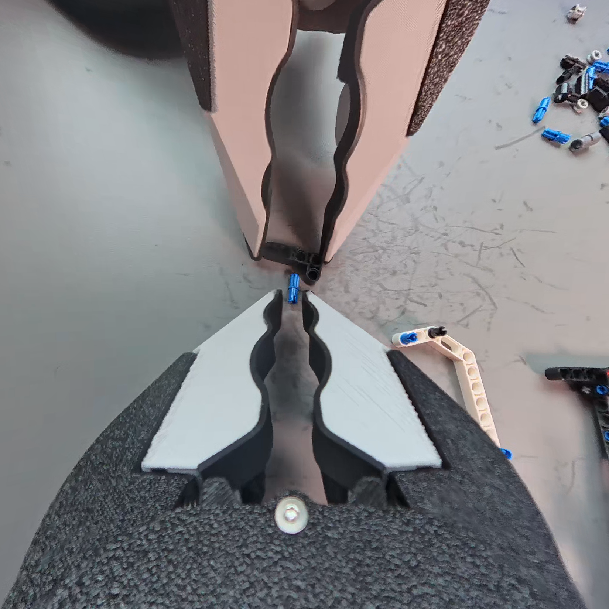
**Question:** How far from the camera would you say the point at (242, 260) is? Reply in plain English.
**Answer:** The point at (242, 260) sits 15.7 cm from the camera.

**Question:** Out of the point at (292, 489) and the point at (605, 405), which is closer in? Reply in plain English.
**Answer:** Of the point at (605, 405) and the point at (292, 489), the one nearer the lens is the point at (292, 489).

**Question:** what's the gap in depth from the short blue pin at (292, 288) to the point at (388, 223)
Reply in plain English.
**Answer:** The point at (388, 223) is farther from the camera than the short blue pin at (292, 288) by 2.4 cm.

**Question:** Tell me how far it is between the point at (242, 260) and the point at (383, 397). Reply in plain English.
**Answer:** The direct distance between the point at (242, 260) and the point at (383, 397) works out to 10.6 cm.

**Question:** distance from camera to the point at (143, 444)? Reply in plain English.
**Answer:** The distance from the camera to the point at (143, 444) is 6.4 cm.

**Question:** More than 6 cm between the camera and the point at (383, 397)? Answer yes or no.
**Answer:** Yes

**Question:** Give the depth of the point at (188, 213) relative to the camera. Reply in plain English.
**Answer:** Seen from the camera, the point at (188, 213) lies at a depth of 15.8 cm.

